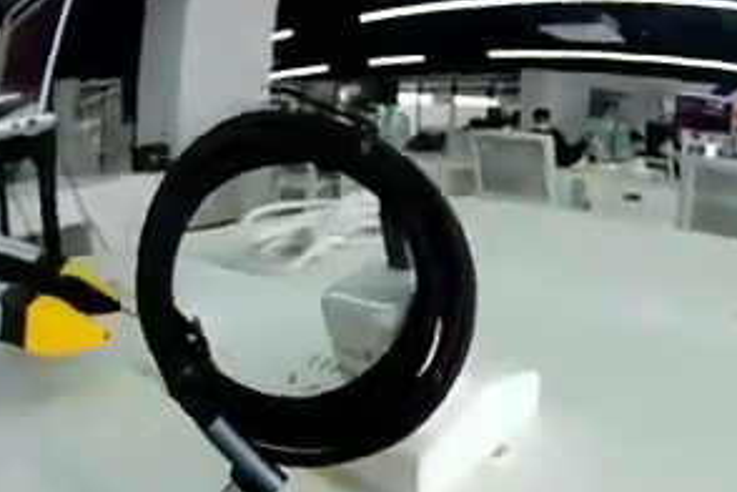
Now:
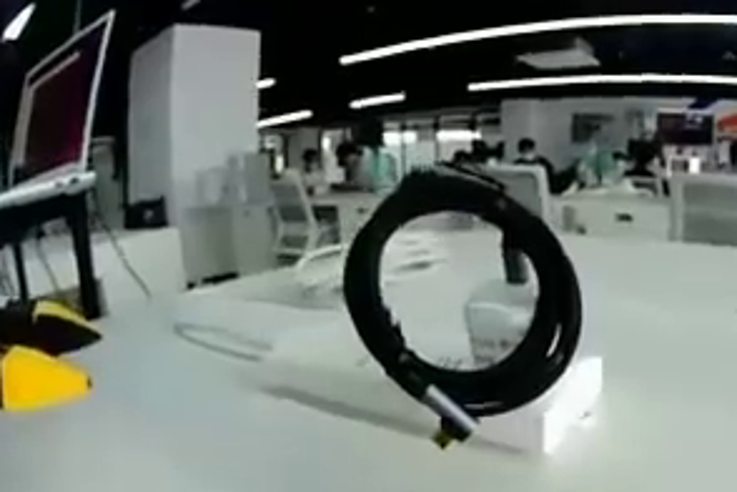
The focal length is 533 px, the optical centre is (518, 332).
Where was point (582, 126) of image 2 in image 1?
[600, 102]
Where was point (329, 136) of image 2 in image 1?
[345, 92]
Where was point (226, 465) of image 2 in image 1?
[76, 462]
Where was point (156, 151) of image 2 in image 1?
[166, 96]
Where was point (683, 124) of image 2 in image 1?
[702, 109]
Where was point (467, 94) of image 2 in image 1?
[486, 60]
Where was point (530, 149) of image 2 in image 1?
[545, 120]
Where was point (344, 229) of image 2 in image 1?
[345, 187]
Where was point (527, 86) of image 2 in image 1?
[547, 57]
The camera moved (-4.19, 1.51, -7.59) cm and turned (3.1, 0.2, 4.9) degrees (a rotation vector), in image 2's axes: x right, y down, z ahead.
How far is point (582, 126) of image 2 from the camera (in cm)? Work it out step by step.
Match in image 1: (600, 102)
Lens distortion: too large to triangulate
Depth by eye ≈ 507.8 cm
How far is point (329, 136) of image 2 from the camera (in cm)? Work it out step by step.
Match in image 1: (345, 92)
Lens distortion: too large to triangulate
Depth by eye ≈ 497.2 cm
